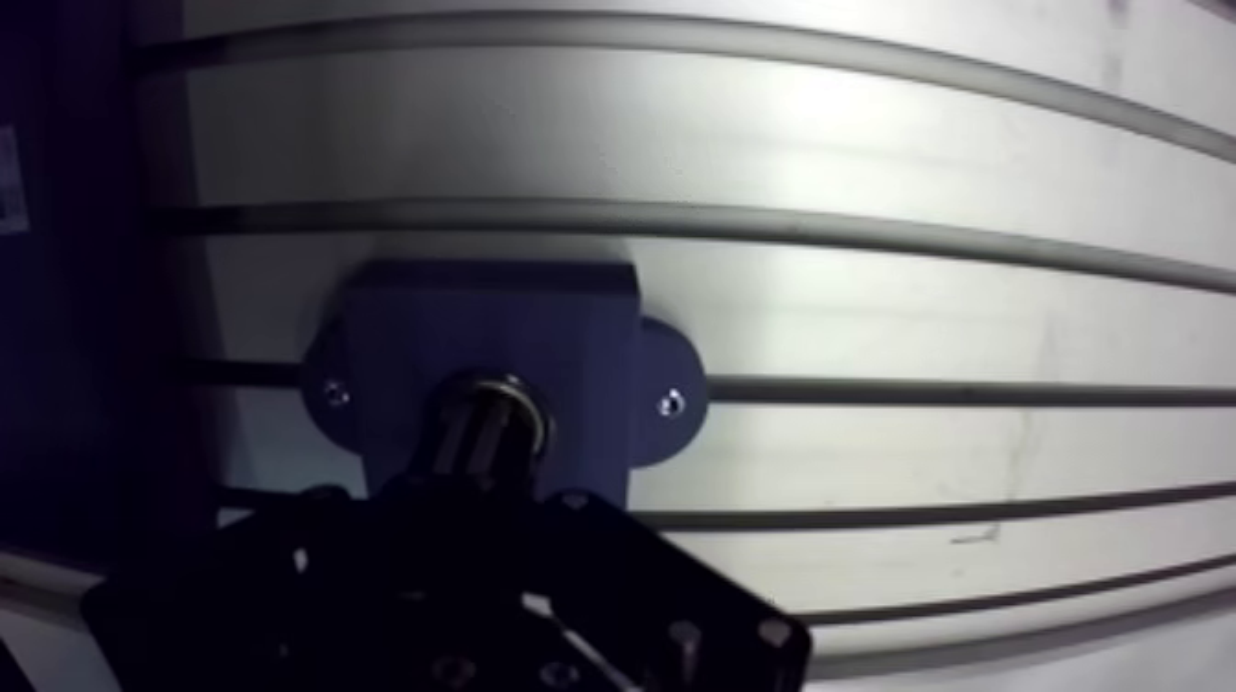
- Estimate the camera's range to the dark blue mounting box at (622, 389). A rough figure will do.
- 18 cm
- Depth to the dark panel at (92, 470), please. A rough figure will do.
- 21 cm
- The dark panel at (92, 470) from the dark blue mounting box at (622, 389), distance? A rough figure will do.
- 20 cm
